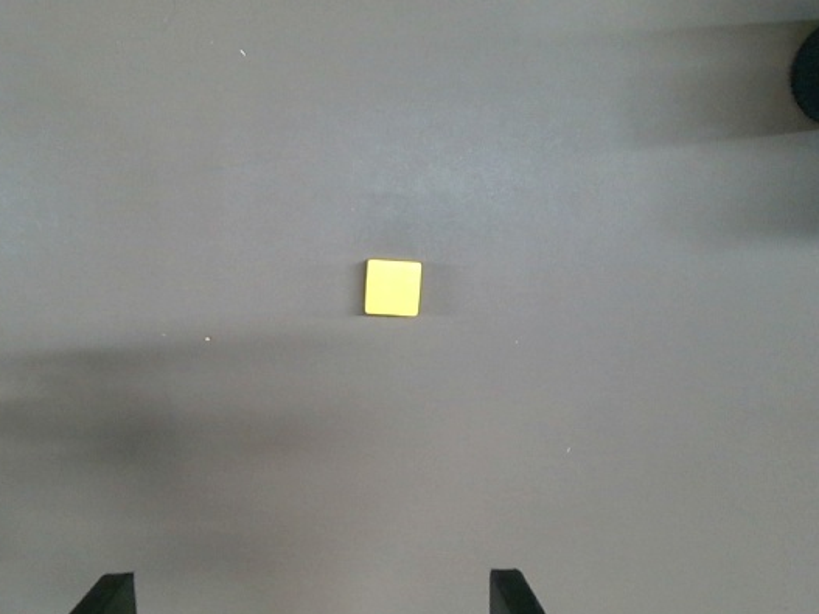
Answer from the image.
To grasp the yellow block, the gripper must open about 5.0cm.
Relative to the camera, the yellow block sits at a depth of 55.6cm.
